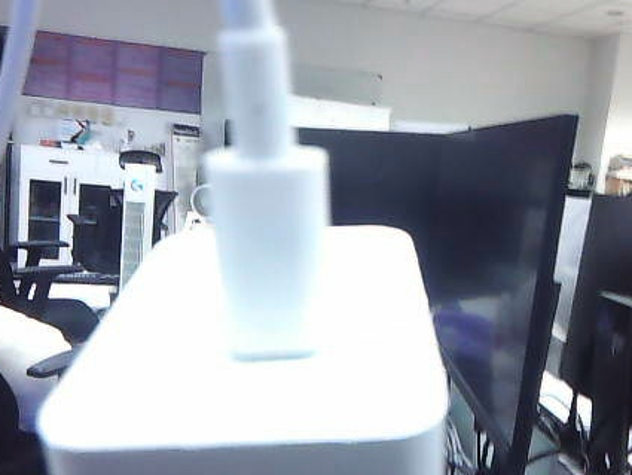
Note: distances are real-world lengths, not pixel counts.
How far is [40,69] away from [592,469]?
241.94 inches

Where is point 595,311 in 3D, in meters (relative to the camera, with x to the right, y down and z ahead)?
(0.416, 0.111, 0.979)

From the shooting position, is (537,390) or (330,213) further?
(330,213)

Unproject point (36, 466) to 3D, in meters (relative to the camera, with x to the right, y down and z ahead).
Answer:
(-0.711, 0.585, 1.785)

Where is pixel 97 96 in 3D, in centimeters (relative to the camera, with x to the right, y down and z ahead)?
(-191.5, -124.3, 616.2)

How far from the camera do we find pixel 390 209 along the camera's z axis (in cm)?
128.5

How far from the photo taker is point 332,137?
4.612 feet

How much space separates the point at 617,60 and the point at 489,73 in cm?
123.8

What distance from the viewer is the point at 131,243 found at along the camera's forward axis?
3.643 meters

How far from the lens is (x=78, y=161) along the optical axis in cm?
586.5

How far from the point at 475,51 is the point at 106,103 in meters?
3.584

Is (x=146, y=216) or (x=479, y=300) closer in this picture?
(x=479, y=300)

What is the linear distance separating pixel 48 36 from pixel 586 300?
6015 millimetres

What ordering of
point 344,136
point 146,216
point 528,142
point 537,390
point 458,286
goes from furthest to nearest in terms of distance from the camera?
point 146,216 → point 344,136 → point 458,286 → point 528,142 → point 537,390

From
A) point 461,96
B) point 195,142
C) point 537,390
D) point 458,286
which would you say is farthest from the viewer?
point 461,96

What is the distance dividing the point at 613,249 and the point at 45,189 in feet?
17.600

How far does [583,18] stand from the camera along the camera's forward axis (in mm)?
6073

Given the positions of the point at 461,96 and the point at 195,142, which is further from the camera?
the point at 461,96

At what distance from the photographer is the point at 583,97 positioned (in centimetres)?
691.5

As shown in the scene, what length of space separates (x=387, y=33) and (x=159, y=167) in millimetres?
3579

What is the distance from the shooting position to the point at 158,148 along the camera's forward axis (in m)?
6.202

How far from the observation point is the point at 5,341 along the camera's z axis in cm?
179.0

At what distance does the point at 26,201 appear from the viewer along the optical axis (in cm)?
558.1
